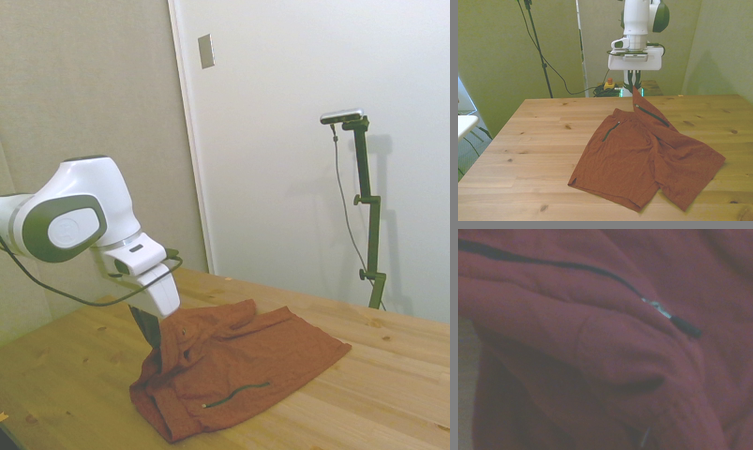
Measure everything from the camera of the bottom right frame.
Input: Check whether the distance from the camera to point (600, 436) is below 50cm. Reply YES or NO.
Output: YES
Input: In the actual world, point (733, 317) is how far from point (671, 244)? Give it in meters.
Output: 0.051m
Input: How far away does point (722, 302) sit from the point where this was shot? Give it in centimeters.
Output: 29.1cm
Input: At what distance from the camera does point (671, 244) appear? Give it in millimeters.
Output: 293mm
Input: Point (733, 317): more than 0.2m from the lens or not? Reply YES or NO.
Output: YES
